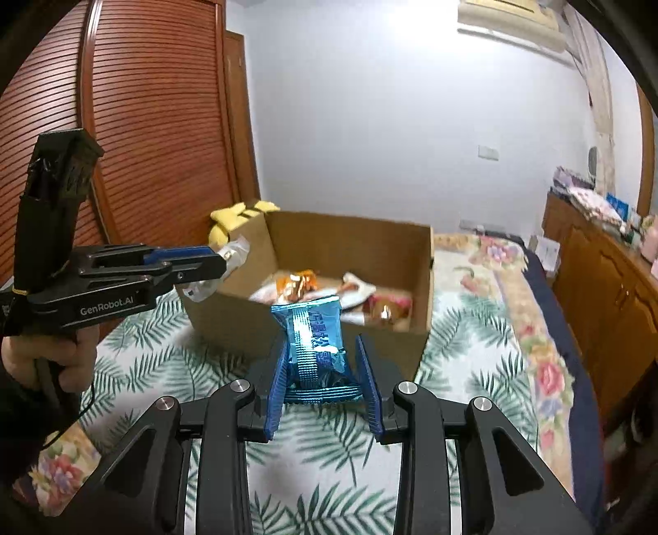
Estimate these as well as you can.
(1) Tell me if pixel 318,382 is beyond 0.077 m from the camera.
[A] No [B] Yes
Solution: B
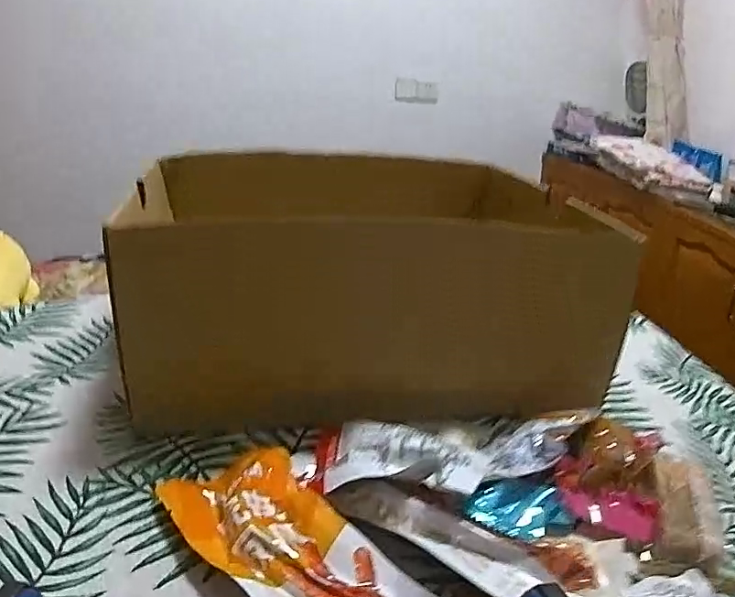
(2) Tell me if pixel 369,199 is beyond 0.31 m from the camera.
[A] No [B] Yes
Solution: B
